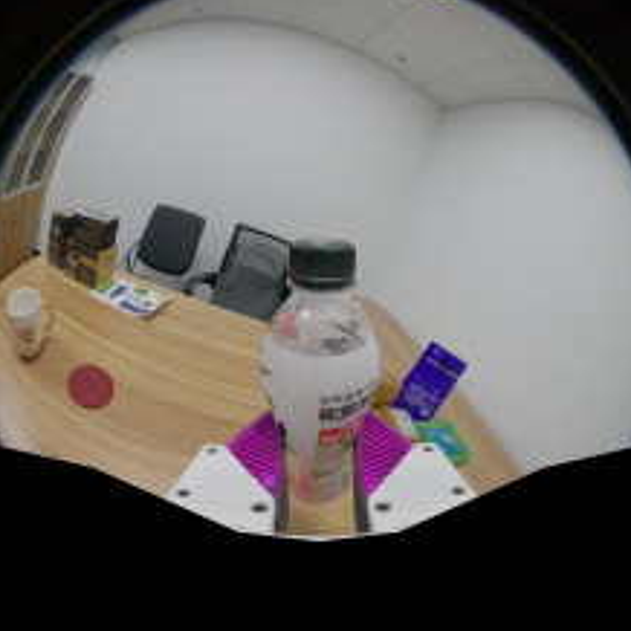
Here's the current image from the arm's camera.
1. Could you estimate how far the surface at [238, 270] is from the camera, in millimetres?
1188 millimetres
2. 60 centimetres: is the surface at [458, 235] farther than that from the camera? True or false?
true
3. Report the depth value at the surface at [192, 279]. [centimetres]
106.3 centimetres
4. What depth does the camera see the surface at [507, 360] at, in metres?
0.775 metres
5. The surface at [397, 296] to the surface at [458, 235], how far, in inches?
22.0 inches
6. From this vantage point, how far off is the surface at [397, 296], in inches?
61.5 inches
